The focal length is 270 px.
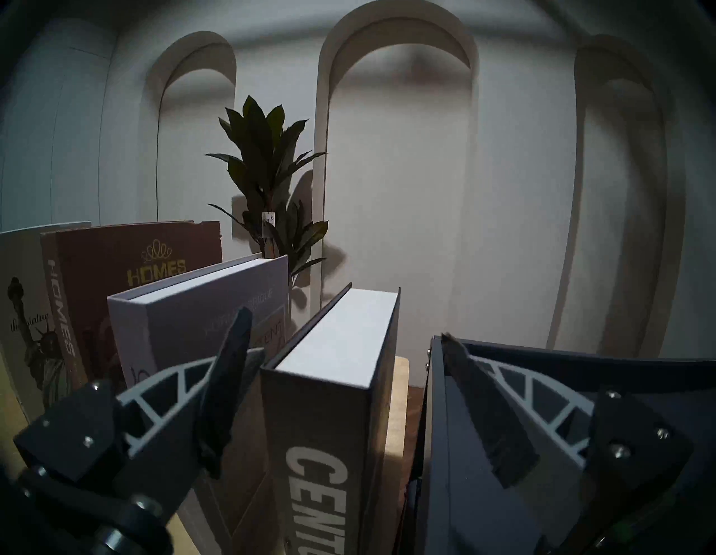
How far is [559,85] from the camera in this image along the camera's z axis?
105.8cm

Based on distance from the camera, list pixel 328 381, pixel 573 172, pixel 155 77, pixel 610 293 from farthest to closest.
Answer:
pixel 155 77 → pixel 610 293 → pixel 573 172 → pixel 328 381

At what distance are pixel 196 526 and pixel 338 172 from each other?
5.263 feet

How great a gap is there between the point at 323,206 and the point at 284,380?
158.0 centimetres

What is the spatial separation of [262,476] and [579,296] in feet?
5.910

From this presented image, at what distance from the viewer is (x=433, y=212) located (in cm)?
148.2

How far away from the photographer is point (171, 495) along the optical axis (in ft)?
0.198

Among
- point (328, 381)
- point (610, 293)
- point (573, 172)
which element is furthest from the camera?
point (610, 293)

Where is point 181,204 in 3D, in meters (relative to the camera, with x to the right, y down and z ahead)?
(-1.199, -0.512, 1.775)

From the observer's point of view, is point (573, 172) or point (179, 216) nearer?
point (573, 172)

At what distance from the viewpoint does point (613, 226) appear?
1287mm

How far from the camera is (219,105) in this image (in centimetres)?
158.3

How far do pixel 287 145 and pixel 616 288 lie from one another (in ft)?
6.373

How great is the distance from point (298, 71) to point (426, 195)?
0.941 metres

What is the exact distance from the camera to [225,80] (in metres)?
1.544

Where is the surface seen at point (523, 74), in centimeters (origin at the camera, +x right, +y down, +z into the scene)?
(80.4, -96.6, 108.8)

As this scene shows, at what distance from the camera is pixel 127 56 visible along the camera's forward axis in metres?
1.428

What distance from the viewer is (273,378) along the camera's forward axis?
0.106 m

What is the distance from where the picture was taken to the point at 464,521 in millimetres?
171

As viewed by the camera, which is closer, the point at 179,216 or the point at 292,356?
the point at 292,356

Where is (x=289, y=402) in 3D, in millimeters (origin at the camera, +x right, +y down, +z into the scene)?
(-26, 50, 105)

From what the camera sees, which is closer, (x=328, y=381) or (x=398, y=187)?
(x=328, y=381)

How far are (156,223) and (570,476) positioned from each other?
29.6cm
